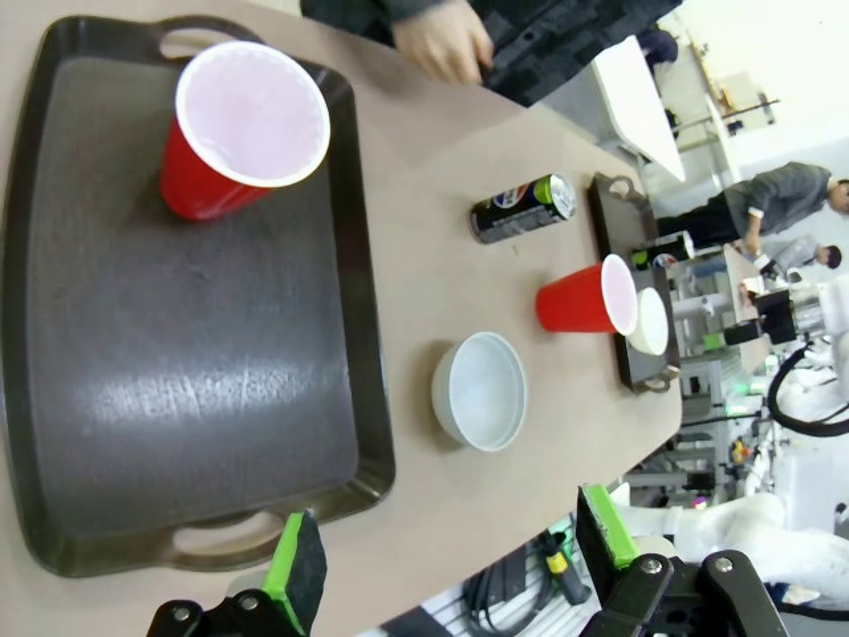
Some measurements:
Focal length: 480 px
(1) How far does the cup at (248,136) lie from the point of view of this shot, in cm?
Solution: 29.9 cm
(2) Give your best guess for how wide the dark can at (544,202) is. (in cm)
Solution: 4.8 cm
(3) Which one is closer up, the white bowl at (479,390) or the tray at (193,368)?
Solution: the tray
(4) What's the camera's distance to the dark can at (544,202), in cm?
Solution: 46.0 cm
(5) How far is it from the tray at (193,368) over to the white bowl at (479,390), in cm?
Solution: 28.5 cm
